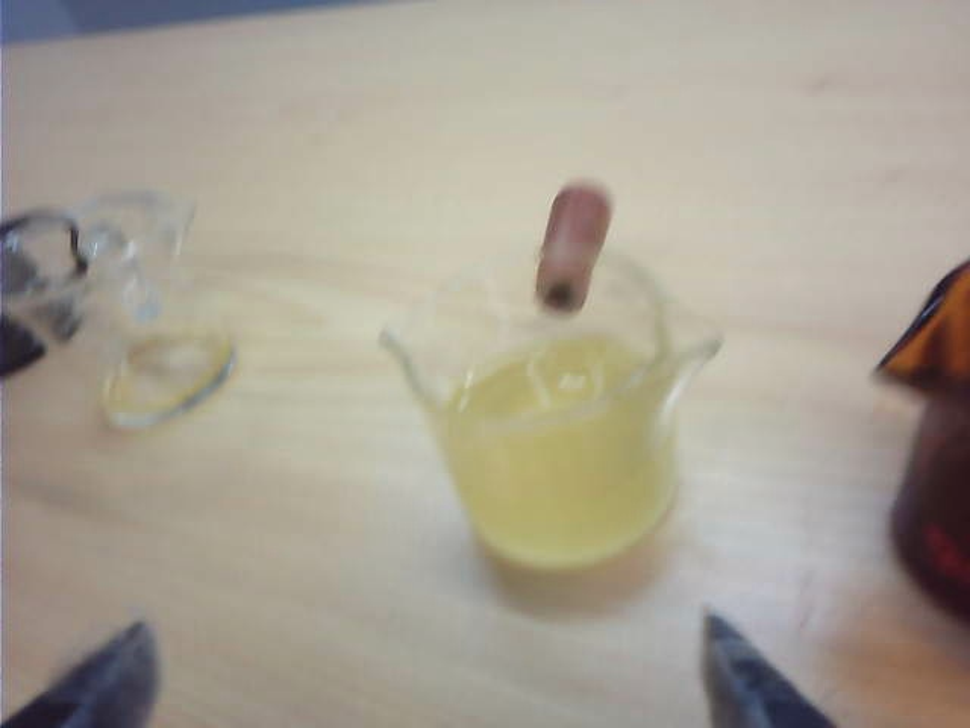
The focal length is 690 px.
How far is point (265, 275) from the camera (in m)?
0.298
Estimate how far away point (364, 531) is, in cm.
18.9
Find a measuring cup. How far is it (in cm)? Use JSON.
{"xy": [550, 458], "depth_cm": 15.4}
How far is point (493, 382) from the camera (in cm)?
22.1
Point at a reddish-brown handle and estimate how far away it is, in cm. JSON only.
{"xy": [581, 211], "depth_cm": 20.1}
